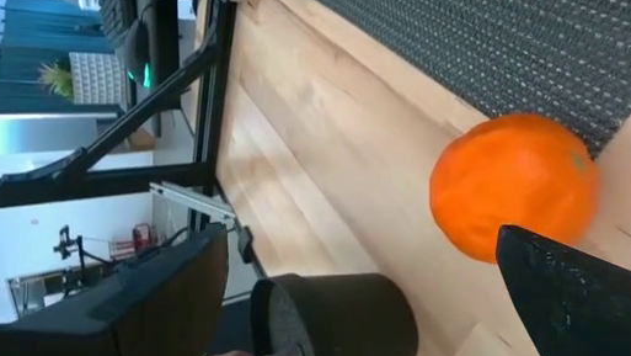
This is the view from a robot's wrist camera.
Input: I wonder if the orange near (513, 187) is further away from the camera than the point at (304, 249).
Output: No
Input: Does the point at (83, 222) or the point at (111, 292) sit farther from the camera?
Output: point at (83, 222)
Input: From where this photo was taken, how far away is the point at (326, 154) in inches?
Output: 15.6
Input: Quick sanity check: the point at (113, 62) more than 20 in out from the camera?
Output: Yes
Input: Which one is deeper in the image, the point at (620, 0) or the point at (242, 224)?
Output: point at (242, 224)
